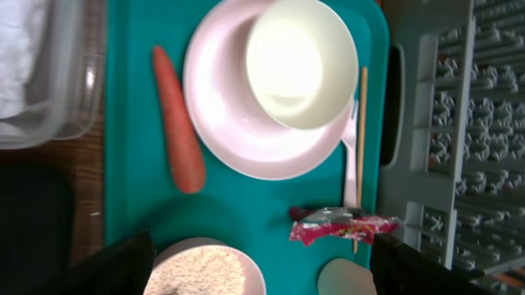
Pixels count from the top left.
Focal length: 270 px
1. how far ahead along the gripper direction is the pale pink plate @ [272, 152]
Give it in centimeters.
Estimated 18.3 centimeters.
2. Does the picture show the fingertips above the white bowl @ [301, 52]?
No.
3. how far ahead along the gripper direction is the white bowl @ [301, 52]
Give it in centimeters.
Estimated 23.1 centimeters.
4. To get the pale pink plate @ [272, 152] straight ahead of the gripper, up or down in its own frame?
For pointing at the pale pink plate @ [272, 152], the required vertical shift in the end effector's frame is down.
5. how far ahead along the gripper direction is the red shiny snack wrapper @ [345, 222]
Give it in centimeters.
Estimated 14.3 centimeters.
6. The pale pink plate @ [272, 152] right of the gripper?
yes
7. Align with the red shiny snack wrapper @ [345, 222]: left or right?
Right, no doubt.
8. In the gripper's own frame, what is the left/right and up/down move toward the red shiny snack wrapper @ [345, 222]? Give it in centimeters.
The gripper should go 8.6 centimeters right and 11.8 centimeters down.
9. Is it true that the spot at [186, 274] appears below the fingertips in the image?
Yes.
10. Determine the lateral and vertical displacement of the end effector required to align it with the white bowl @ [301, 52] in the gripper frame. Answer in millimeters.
To line the gripper up with the white bowl @ [301, 52] in its own frame, it should move 41 millimeters right and 39 millimeters up.
